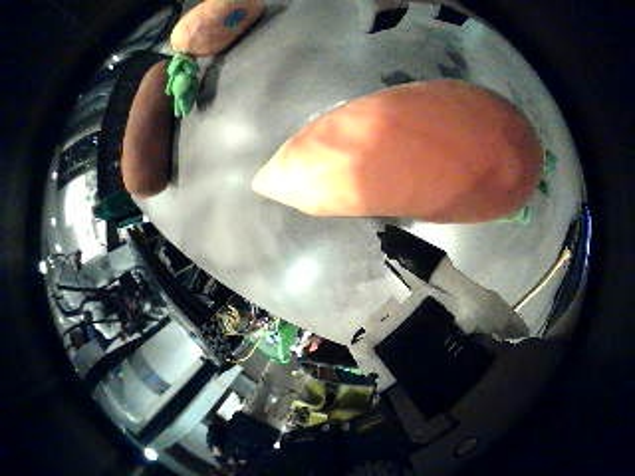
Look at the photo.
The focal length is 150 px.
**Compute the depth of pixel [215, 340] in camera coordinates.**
~22.8 cm

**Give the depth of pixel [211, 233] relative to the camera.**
~16.1 cm

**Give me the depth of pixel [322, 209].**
~6.7 cm

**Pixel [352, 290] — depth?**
~12.3 cm

